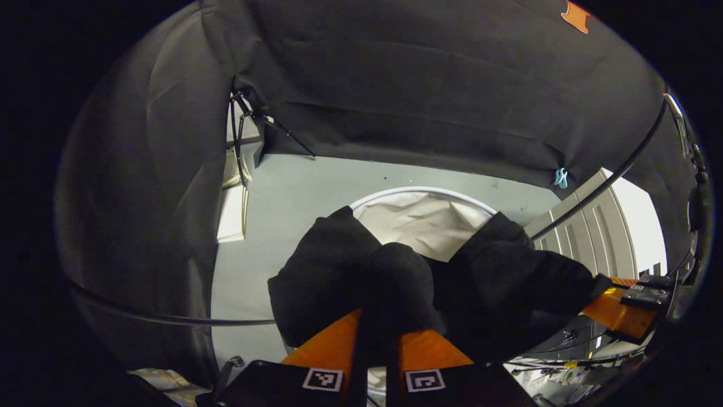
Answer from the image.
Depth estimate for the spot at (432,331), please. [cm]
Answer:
10.3 cm
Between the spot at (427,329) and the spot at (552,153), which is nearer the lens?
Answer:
the spot at (427,329)
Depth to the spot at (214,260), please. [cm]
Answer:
70.4 cm
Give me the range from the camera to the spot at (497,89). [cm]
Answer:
58.9 cm
